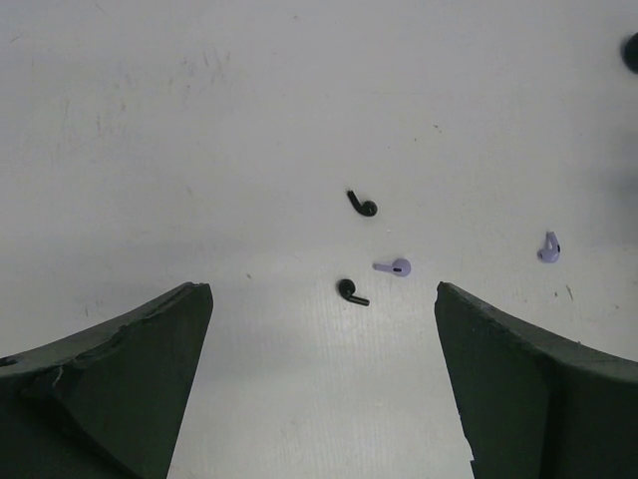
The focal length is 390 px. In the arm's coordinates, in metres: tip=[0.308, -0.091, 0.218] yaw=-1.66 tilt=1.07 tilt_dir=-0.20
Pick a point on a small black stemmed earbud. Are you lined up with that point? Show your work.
Small black stemmed earbud: at (346, 288)
Spot straight below the gripper: (277, 304)
Error right in the picture ≈ 0.060 m
Error up in the picture ≈ 0.014 m
Picture right, in the arm's axes = (cos(yaw), sin(yaw)) = (cos(-1.66), sin(-1.66)) = (-0.089, -0.996)
Picture up, in the arm's axes = (-sin(yaw), cos(yaw)) = (0.996, -0.089)
Move = error right × picture right + error up × picture up = 0.060 × (-0.089, -0.996) + 0.014 × (0.996, -0.089) = (0.009, -0.061) m
Target = tip + move = (0.308, -0.091) + (0.009, -0.061) = (0.317, -0.152) m
Length of the move = √(0.009² + (-0.061)²) = 0.062 m
Lined up (within 0.02 m)? 0.062 ≥ 0.02, so no
